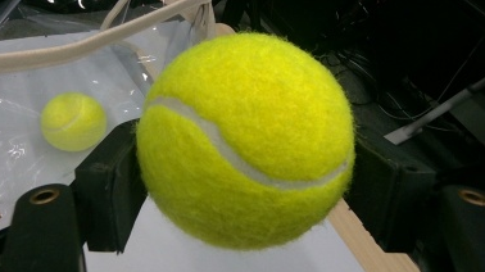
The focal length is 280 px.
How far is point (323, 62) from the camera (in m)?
1.671
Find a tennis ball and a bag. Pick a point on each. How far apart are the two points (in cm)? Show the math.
Tennis ball: at (245, 136), depth ≈ 6.1 cm
Bag: at (44, 54), depth ≈ 13.8 cm
Gap in the image plane ≈ 9.9 cm
Depth gap = 13.8 − 6.1 = 7.7 cm
Straight-line distance = √(gap in the image plane² + depth gap²) = √(9.9² + 7.7²) = 12.5 cm
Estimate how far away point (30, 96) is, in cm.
35.4
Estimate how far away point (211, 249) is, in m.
0.309
